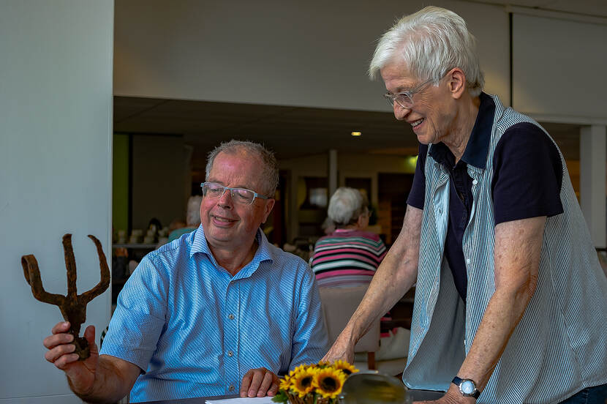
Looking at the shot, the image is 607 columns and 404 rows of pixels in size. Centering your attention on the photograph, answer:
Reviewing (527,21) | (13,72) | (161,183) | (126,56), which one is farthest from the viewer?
(161,183)

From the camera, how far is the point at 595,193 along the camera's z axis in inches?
285

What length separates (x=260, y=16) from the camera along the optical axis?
5.62 meters

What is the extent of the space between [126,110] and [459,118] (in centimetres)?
567

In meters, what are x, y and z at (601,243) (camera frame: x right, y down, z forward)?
(3.32, 0.46, 7.36)

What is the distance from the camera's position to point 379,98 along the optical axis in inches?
241

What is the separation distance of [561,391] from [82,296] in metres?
0.99

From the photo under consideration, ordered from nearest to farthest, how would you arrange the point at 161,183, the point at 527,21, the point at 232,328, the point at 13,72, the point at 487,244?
the point at 487,244 < the point at 232,328 < the point at 13,72 < the point at 527,21 < the point at 161,183

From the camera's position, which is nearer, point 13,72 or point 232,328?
point 232,328

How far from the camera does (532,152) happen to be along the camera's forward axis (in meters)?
1.32

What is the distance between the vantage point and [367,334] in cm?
335

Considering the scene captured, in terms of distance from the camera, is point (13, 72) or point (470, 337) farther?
point (13, 72)

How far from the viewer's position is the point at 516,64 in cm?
661

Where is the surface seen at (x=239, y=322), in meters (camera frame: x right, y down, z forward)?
(-0.19, 0.35, 1.92)

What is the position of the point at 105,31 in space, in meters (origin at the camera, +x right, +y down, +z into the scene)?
(-1.15, -0.98, 3.82)

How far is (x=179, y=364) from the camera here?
6.04 feet

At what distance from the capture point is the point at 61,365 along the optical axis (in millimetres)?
1232

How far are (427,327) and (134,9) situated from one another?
437cm

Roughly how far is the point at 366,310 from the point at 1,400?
273cm

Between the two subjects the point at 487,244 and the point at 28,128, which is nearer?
the point at 487,244

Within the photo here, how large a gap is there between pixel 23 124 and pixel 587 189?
19.5 ft

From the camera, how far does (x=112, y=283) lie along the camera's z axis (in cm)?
495

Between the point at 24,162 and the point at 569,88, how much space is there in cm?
554
